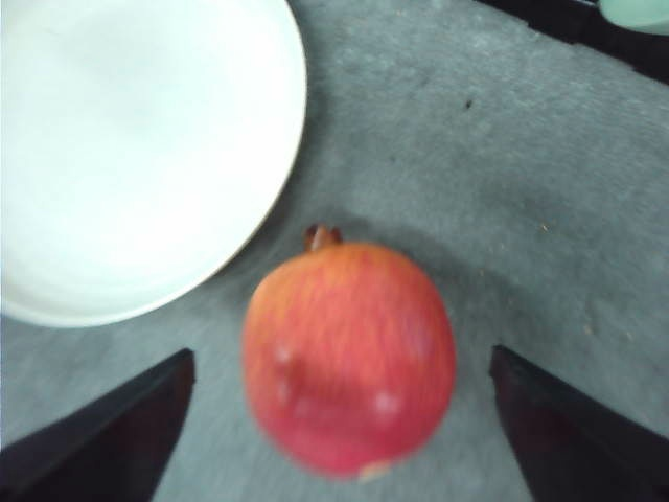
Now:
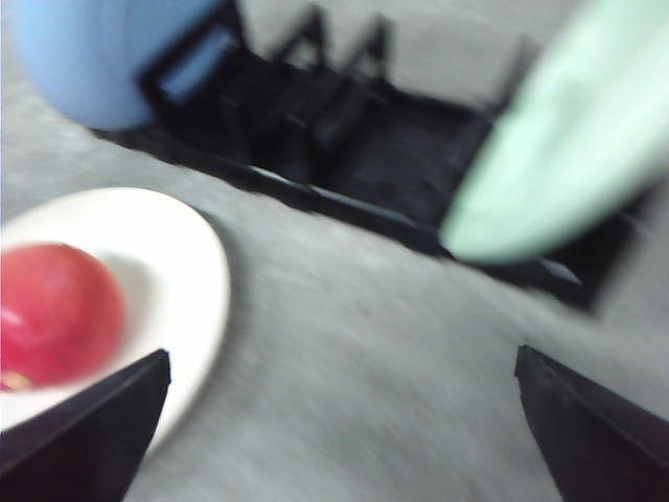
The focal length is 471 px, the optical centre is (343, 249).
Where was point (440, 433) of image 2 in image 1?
[554, 247]
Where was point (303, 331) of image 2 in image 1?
[396, 128]
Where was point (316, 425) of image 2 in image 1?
[413, 232]
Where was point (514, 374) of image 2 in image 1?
on the gripper
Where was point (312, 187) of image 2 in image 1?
out of view
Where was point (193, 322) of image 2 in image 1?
[266, 112]
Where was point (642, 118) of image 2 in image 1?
out of view
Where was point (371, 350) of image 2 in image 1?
[478, 155]
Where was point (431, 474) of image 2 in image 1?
[540, 287]
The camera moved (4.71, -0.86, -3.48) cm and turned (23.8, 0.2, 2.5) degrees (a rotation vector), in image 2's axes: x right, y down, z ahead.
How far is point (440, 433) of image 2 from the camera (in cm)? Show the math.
Same point in image 1: (554, 247)
Lens distortion: small
Corrected for the turn = (554, 247) rotated by (-23.8, -0.2, -2.5) degrees = (574, 444)
Disparity in x = 574 - 440 = 134 px
Pixels from centre = 574 - 343 = 231 px
Depth = (focal length * move right - pixels from centre * move ahead) / disparity = (471 * 4.71 - 231 * (-3.48)) / 134 = (2218.41 - (-803.88)) / 134 = 3022.29 / 134 = 22.6 cm
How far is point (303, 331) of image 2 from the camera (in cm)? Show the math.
Same point in image 1: (396, 128)
Lens distortion: small
Corrected for the turn = (396, 128) rotated by (-23.8, -0.2, -2.5) degrees = (392, 325)
Disparity in x = 392 - 303 = 89 px
Pixels from centre = 392 - 343 = 49 px
Depth = (focal length * move right - pixels from centre * move ahead) / disparity = (471 * 4.71 - 49 * (-3.48)) / 89 = (2218.41 - (-170.52)) / 89 = 2388.93 / 89 = 26.8 cm
